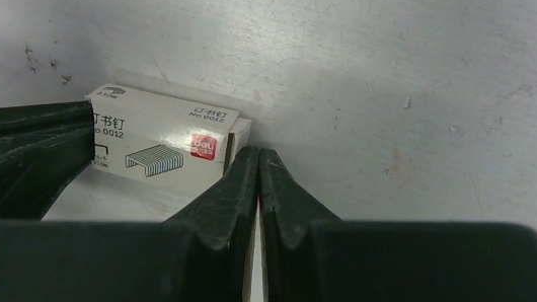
<question>Any idea how wide the small white staple box is?
A. 10 millimeters B. 32 millimeters C. 18 millimeters</question>
<answer>B</answer>
<question>The small white staple box, length end to end?
A. 52 millimeters B. 15 millimeters C. 28 millimeters</question>
<answer>A</answer>
